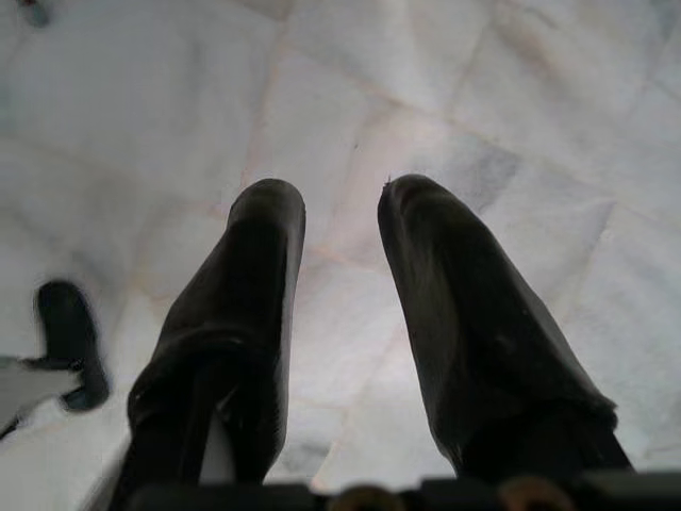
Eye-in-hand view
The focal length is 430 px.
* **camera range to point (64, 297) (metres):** 0.586
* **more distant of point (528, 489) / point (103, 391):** point (103, 391)
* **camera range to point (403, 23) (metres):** 0.589
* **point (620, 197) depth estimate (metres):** 0.639
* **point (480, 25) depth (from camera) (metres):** 0.597
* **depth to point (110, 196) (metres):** 0.587
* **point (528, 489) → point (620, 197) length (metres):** 0.721
